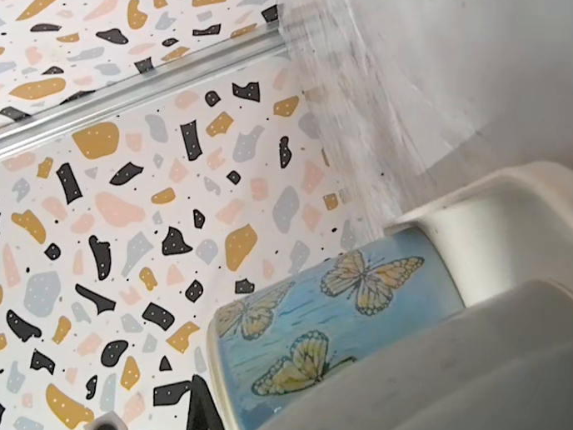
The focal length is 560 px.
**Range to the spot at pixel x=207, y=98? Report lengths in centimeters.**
About 82.3 centimeters from the camera.

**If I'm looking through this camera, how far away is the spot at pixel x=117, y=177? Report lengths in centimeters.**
That's 83.0 centimeters.

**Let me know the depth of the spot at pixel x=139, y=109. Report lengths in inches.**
About 32.6 inches from the camera.

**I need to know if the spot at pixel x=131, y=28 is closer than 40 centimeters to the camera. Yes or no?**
No

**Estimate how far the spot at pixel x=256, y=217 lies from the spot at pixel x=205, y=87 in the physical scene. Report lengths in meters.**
My estimate is 0.195 meters.

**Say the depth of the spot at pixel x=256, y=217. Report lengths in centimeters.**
Looks like 81.5 centimeters.

